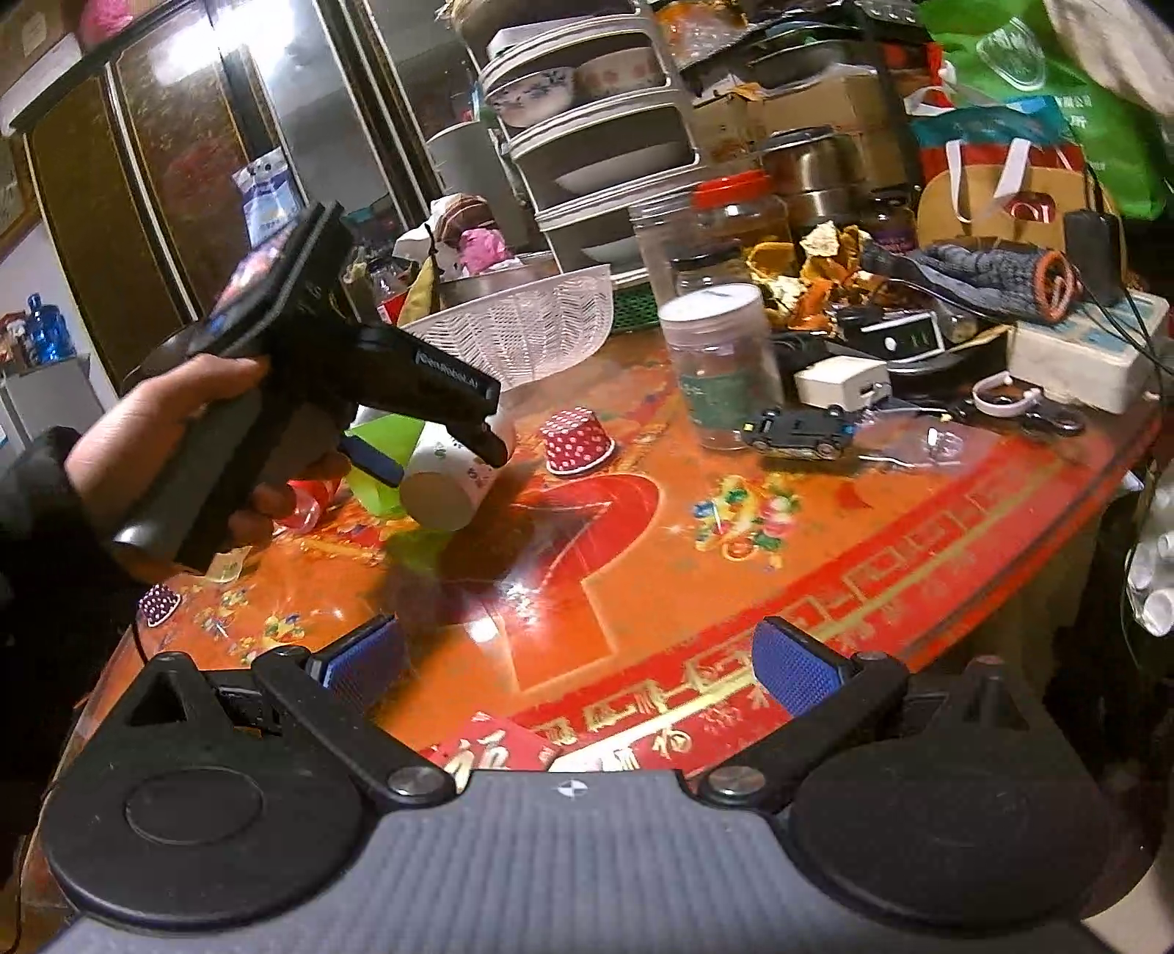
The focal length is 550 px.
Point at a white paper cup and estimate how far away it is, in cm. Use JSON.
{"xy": [446, 481], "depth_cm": 32.9}
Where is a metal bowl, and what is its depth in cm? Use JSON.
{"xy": [536, 266], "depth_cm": 75.3}
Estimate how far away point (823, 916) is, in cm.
3.4
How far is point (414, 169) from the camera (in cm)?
110.6
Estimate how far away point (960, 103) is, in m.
0.483
